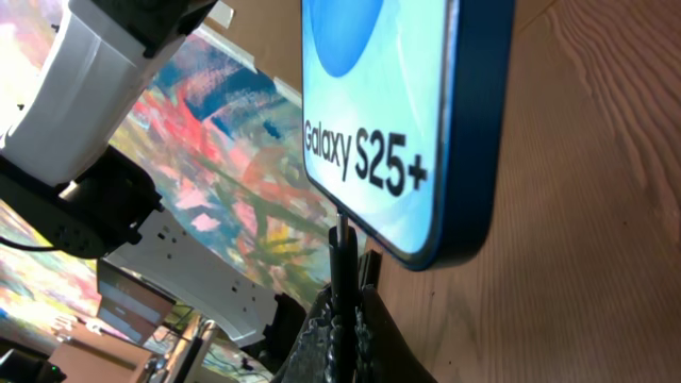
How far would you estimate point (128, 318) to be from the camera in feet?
6.333

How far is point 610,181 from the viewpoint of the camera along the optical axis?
33.0 centimetres

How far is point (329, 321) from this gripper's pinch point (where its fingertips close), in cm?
1.9

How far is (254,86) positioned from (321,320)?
0.883 meters

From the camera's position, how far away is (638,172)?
312 millimetres

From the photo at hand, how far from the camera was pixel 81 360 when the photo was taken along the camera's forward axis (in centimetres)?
295.6

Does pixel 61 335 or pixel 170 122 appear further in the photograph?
pixel 61 335

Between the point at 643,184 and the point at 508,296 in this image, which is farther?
the point at 508,296

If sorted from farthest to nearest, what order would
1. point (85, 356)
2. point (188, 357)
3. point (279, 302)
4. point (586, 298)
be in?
point (85, 356)
point (188, 357)
point (279, 302)
point (586, 298)

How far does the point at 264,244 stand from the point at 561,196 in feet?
3.839

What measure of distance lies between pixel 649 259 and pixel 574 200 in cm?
9.5

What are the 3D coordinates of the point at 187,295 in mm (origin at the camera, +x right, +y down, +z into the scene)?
(-167, 118, 383)

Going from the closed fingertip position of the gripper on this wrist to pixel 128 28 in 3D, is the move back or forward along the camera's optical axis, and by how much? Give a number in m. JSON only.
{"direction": "forward", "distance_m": 0.111}

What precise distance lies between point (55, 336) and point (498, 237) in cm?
418.1

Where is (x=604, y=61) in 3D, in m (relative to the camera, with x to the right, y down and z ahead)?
(0.331, -0.159, 0.422)

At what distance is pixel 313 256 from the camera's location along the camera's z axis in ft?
4.474

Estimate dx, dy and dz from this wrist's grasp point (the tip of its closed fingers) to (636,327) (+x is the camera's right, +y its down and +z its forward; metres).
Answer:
(0.221, 0.066, 0.157)

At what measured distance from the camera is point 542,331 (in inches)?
12.14

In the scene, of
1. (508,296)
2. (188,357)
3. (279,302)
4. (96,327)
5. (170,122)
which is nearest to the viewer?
(508,296)

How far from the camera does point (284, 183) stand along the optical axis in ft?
3.652

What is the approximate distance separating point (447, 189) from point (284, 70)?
0.845 metres

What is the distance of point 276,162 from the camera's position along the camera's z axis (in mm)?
1057

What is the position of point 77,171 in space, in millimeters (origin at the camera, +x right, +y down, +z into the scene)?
(-226, -16, 297)

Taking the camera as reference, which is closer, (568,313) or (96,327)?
(568,313)

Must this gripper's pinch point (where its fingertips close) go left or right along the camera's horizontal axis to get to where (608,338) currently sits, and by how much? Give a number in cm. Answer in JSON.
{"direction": "right", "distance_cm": 20.9}

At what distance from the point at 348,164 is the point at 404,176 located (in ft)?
0.075

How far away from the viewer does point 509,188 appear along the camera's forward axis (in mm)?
443
